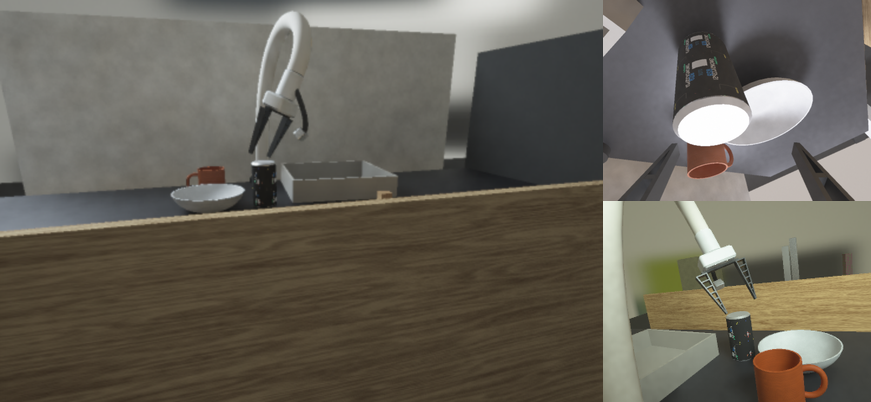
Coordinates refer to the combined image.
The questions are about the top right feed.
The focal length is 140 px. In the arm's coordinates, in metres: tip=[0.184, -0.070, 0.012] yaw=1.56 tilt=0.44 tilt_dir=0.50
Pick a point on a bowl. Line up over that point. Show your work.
Bowl: pixel (773, 109)
Spot straight below the gripper: (730, 127)
Gap right in the picture ≈ 0.121 m
Gap up in the picture ≈ -0.146 m (measured parallel to the ground, though from here the point appears above the landing spot)
Picture right, in the arm's axes = (cos(yaw), sin(yaw)) = (cos(1.56), sin(1.56)) = (0.011, 1.000)
Picture up, in the arm's axes = (-sin(yaw), cos(yaw)) = (-1.000, 0.011)
Move = gap right × picture right + gap up × picture up = 0.121 × (0.011, 1.000) + (-0.146) × (-1.000, 0.011) = (0.147, 0.119) m
New position = tip + move = (0.184, -0.070) + (0.147, 0.119) = (0.331, 0.049) m
Length of the move = √(0.147² + 0.119²) = 0.189 m
Already lined up (within 0.02 m)? 0.189 ≥ 0.02, so no
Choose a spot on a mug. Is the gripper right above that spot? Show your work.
Mug: pixel (706, 157)
Spot straight below the gripper: (730, 127)
Gap right in the picture ≈ -0.040 m
Gap up in the picture ≈ -0.162 m
Picture right, in the arm's axes = (cos(yaw), sin(yaw)) = (cos(1.56), sin(1.56)) = (0.011, 1.000)
Picture up, in the arm's axes = (-sin(yaw), cos(yaw)) = (-1.000, 0.011)
Move = gap right × picture right + gap up × picture up = -0.040 × (0.011, 1.000) + (-0.162) × (-1.000, 0.011) = (0.162, -0.042) m
New position = tip + move = (0.184, -0.070) + (0.162, -0.042) = (0.346, -0.112) m
Length of the move = √(0.162² + (-0.042)²) = 0.167 m
Lined up (within 0.02 m)? 0.167 ≥ 0.02, so no
